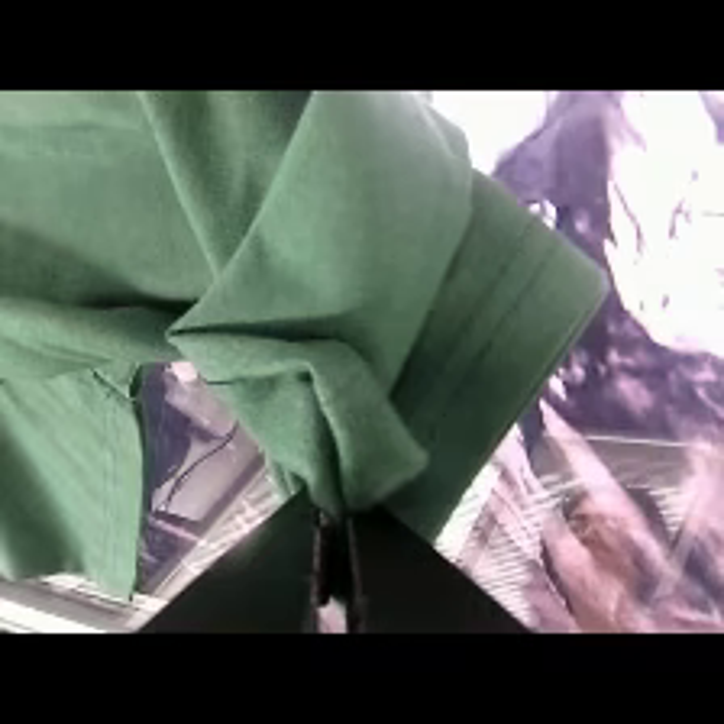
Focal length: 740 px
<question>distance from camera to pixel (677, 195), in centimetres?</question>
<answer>The depth is 17.2 centimetres.</answer>
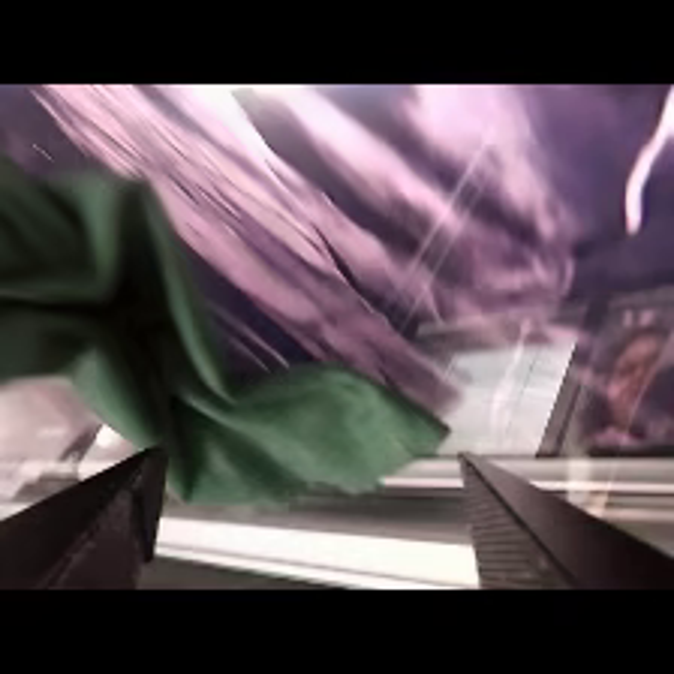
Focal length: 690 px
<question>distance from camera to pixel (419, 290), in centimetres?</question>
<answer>The depth is 19.0 centimetres.</answer>
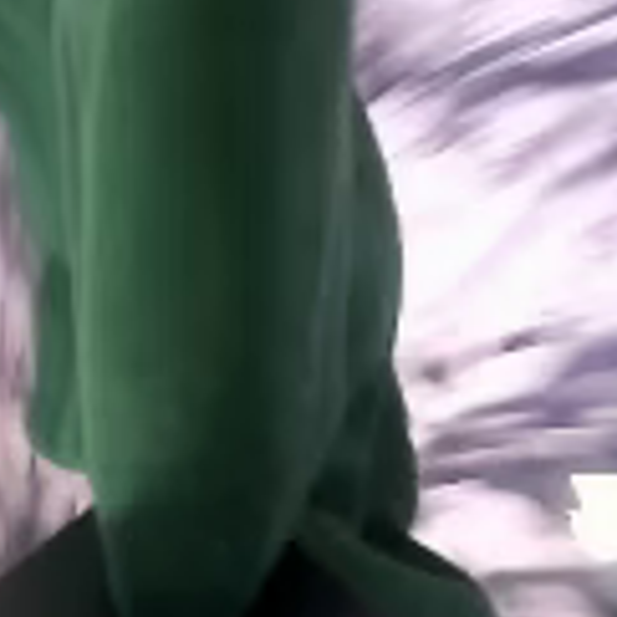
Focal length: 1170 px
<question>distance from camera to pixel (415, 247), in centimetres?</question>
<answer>The depth is 31.4 centimetres.</answer>
